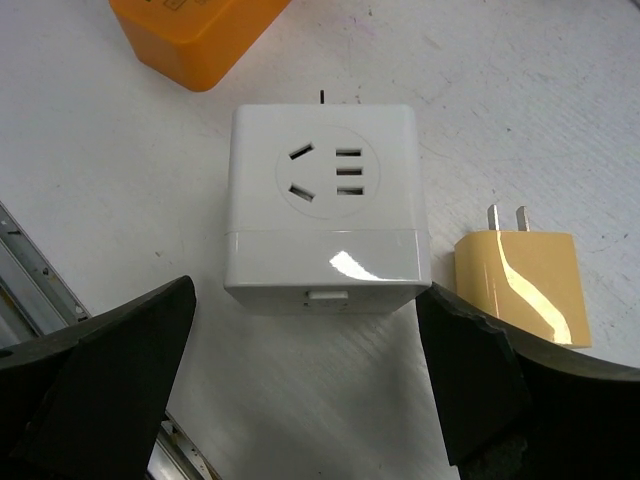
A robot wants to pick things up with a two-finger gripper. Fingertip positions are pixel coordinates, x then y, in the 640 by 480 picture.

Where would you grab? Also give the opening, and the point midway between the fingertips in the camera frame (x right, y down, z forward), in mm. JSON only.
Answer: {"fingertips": [[212, 226], [434, 225]], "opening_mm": 80, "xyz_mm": [1, -7, 142]}

